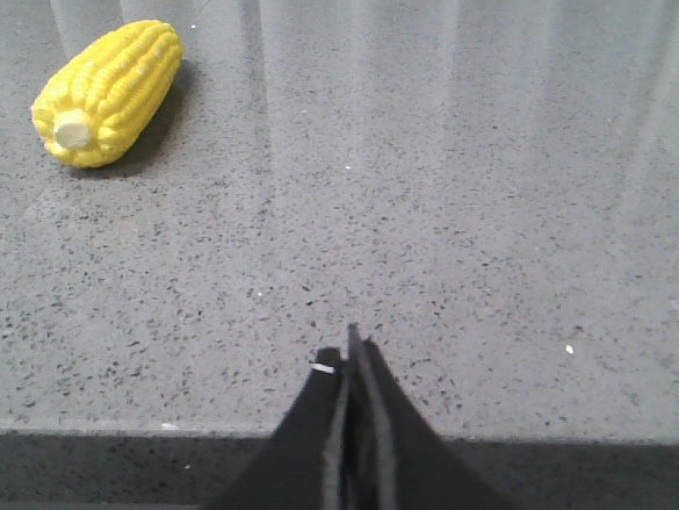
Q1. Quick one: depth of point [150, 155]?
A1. 0.309 m

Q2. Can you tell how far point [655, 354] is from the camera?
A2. 0.195 m

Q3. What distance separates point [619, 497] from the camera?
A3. 0.177 m

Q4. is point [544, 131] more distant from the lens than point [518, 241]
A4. Yes

